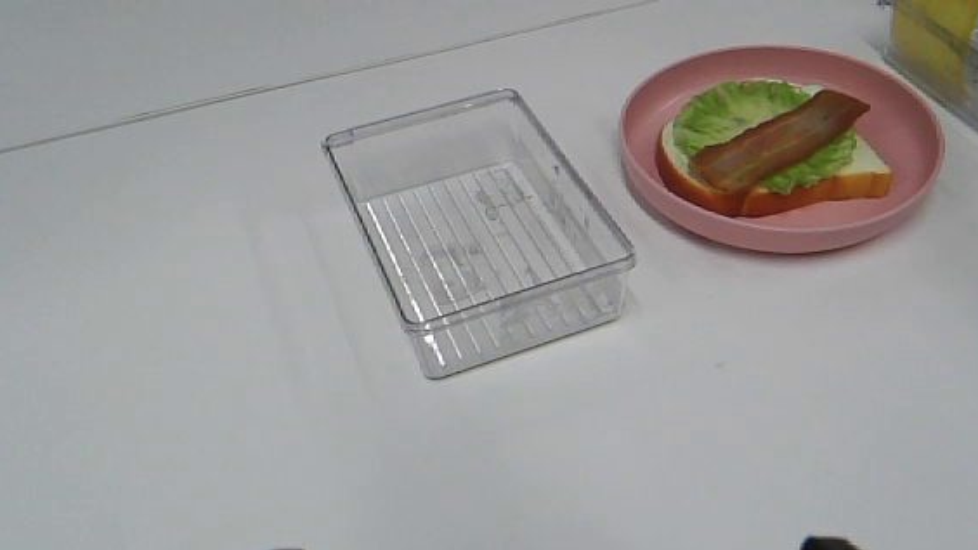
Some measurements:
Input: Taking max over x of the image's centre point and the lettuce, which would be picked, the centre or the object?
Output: The object
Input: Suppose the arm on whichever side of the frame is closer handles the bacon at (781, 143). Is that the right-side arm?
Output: Yes
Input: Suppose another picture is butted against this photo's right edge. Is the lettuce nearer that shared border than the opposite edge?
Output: Yes
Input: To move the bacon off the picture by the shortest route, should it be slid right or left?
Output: Right
